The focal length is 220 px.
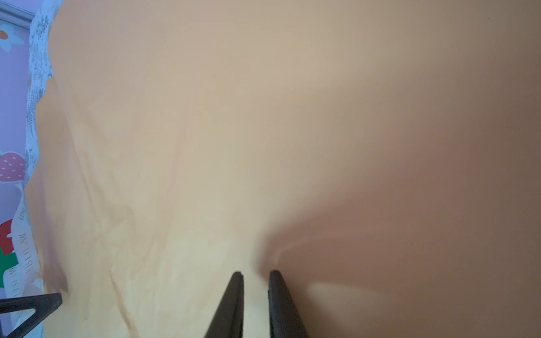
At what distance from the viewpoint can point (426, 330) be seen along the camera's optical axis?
0.239ft

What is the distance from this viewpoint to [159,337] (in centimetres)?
14.1

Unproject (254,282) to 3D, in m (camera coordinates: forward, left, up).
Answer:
(0.106, 0.008, -0.051)

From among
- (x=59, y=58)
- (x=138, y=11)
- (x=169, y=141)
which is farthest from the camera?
(x=59, y=58)

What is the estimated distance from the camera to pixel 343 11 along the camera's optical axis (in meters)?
0.084

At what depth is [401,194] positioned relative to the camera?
7.6cm

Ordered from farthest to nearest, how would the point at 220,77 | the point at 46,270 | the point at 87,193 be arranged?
the point at 46,270, the point at 87,193, the point at 220,77

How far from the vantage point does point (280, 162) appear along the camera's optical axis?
0.318 feet

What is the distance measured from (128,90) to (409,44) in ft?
0.607

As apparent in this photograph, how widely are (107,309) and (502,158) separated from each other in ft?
0.880

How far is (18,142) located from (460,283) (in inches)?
30.86

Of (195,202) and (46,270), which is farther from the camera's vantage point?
(46,270)

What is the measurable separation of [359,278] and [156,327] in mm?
136

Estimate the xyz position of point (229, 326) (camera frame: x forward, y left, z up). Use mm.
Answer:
(66, 12, -44)

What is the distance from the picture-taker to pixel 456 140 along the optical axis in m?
0.068

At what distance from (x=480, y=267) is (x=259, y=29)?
11.4 centimetres

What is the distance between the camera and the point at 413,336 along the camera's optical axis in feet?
0.245

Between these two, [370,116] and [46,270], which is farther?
[46,270]

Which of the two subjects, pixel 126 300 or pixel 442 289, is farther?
pixel 126 300

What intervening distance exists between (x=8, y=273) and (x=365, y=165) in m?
0.674

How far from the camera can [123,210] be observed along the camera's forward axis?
166mm

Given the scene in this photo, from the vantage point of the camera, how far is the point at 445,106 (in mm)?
69

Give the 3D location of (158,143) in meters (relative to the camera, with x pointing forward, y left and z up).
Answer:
(0.141, 0.075, 0.016)
